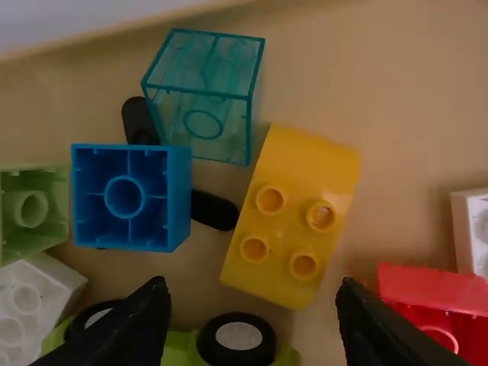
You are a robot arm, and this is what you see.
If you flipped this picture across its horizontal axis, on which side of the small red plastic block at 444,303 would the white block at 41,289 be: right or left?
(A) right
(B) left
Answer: B
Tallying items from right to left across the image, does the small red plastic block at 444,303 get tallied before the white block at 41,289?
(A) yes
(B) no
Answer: A
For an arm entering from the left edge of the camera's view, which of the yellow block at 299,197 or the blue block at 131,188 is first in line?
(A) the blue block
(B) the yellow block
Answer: A
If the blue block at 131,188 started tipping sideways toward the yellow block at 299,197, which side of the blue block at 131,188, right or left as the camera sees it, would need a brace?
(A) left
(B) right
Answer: B
